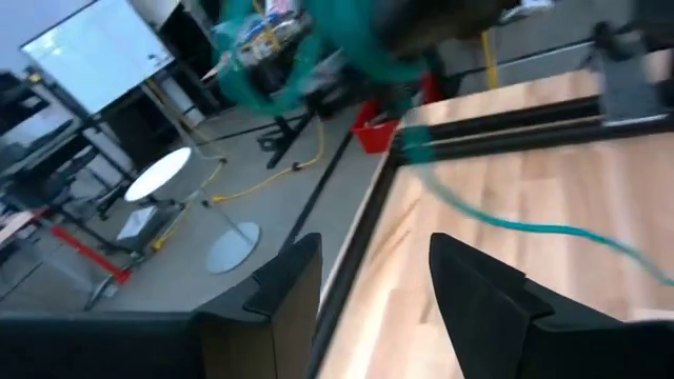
Question: Estimate depth: the spot at pixel x=92, y=33. In m, please. Digits only.
Answer: 3.56

Question: Estimate depth: the spot at pixel x=145, y=267. In m, please. Digits only.
Answer: 2.56

Question: Estimate depth: the spot at pixel x=568, y=130. In m, please. Digits only.
Answer: 0.43

Question: Estimate depth: the spot at pixel x=261, y=183. In m, please. Digits only.
Answer: 2.66

Question: Estimate depth: the spot at pixel x=556, y=59. In m, please. Digits only.
Answer: 1.94

Question: Estimate depth: the spot at pixel x=96, y=219. In m, please. Digits only.
Answer: 3.85

